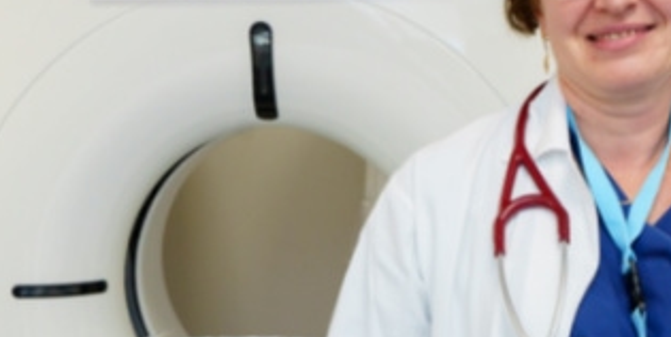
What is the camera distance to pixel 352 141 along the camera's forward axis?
1816mm

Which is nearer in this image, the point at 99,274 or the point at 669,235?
the point at 669,235

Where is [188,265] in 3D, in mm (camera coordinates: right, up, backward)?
(-440, -292, -3390)

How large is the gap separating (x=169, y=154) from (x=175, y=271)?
159 cm

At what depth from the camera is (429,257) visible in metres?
0.90

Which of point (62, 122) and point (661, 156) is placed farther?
point (62, 122)

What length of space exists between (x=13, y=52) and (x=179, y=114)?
10.6 inches

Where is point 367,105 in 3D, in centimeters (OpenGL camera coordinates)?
(5, 10, -176)

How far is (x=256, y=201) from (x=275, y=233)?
0.11 metres

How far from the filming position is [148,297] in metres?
2.24

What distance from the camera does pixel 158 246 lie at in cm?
234

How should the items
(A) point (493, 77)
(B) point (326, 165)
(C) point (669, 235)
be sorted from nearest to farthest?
(C) point (669, 235) → (A) point (493, 77) → (B) point (326, 165)

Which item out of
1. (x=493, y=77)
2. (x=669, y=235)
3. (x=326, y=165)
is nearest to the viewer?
(x=669, y=235)

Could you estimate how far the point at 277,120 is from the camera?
6.07ft

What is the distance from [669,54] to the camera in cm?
88

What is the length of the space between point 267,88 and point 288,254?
5.37 ft

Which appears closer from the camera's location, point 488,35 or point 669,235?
point 669,235

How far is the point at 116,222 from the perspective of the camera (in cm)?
188

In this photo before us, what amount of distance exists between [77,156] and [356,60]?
1.53 feet

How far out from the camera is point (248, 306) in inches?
134

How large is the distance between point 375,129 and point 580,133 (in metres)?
0.83

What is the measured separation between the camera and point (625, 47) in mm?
876

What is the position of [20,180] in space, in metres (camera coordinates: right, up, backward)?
(-0.49, -0.02, -1.80)
